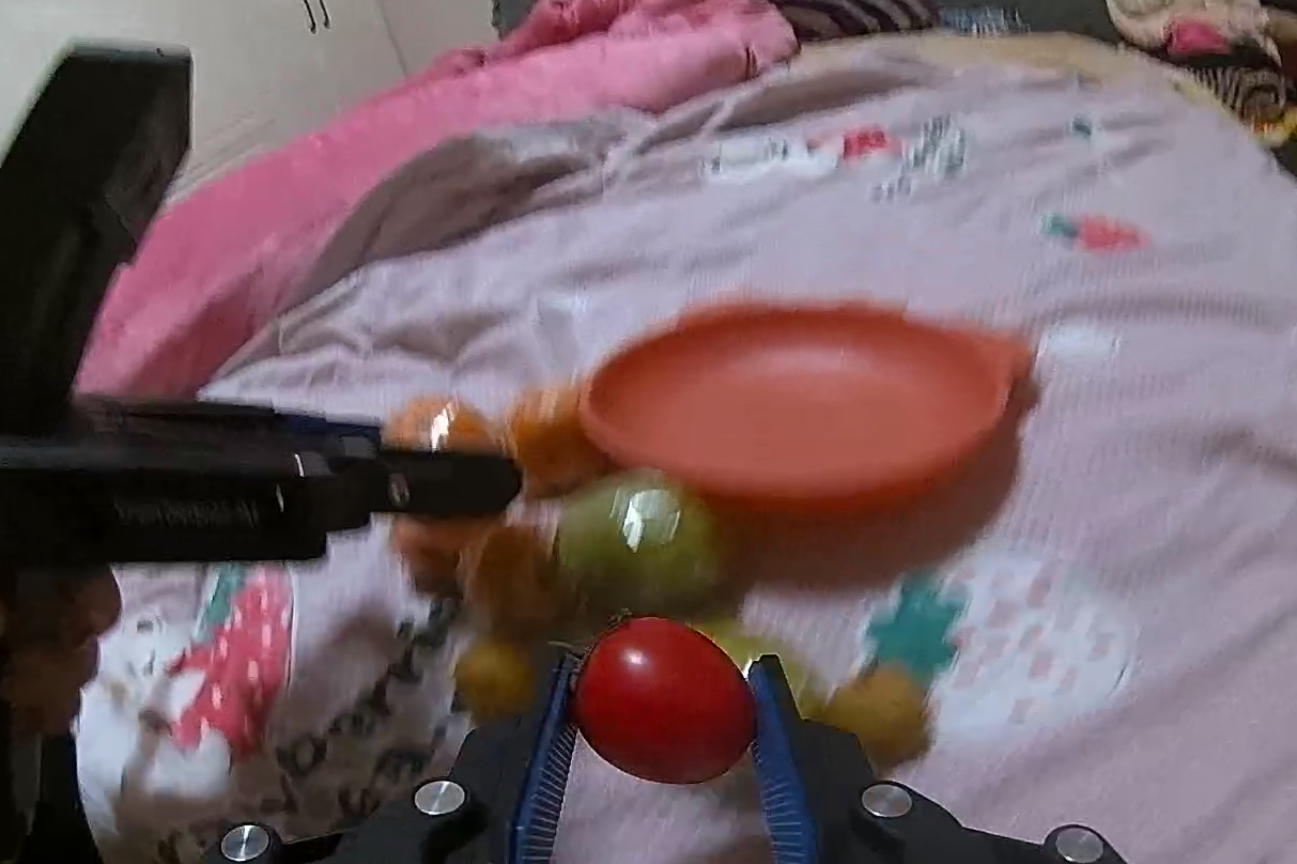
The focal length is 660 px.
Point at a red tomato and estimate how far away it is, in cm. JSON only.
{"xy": [659, 698], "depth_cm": 10.5}
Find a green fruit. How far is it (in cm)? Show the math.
Pixel: (642, 549)
Opposite edges: (556, 543), (719, 543)
Span in pixels = 719 - 556 = 163 px
Physical span: about 4.8 cm
Distance from the camera = focal length * physical span / span in pixels = 660 * 4.8 / 163 = 19.4 cm
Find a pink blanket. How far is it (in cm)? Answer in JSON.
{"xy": [196, 279], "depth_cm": 41.4}
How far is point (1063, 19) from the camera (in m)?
1.159
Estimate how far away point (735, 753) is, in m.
0.108
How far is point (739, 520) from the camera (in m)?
0.193
